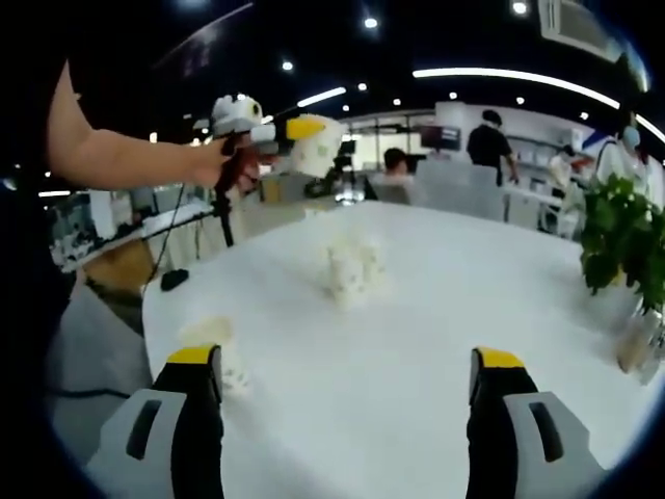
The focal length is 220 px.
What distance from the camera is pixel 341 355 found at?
282 mm

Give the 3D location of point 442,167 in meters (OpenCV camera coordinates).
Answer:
(0.512, -0.441, 0.998)

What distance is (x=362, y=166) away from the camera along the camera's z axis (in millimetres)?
6043

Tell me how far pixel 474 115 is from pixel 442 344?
525.2cm

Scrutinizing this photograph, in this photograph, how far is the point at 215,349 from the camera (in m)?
0.092

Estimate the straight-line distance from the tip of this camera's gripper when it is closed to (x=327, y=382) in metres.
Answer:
0.157

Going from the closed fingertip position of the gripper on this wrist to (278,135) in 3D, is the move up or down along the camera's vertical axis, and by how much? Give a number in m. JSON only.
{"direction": "up", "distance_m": 0.209}

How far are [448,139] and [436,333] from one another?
3003 millimetres

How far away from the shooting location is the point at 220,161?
0.897 feet

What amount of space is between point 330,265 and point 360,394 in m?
0.223

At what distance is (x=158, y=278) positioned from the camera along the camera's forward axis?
49.9 cm

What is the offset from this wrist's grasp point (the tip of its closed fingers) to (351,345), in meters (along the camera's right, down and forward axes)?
(0.001, 0.078, 0.172)

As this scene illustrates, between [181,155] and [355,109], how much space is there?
640.1cm

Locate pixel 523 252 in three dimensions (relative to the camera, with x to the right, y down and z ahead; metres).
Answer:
(0.580, -0.004, 0.536)

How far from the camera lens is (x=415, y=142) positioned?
5.104 m

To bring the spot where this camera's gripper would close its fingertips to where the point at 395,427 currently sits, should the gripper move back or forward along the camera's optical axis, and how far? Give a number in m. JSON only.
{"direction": "forward", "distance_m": 0.047}

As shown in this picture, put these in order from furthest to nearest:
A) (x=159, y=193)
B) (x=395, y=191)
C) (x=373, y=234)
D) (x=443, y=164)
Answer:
1. (x=159, y=193)
2. (x=395, y=191)
3. (x=443, y=164)
4. (x=373, y=234)

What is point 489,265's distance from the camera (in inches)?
18.96

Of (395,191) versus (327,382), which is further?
(395,191)

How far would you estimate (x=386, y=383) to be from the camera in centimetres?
23.4

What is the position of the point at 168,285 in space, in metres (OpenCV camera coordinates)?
(-0.457, 0.084, 0.442)

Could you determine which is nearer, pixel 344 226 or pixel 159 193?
pixel 344 226

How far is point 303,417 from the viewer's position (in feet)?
0.633

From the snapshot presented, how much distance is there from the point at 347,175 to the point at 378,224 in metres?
5.332

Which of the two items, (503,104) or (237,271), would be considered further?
(503,104)

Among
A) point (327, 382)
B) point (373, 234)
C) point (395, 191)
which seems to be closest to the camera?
point (327, 382)

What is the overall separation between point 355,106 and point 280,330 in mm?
6504
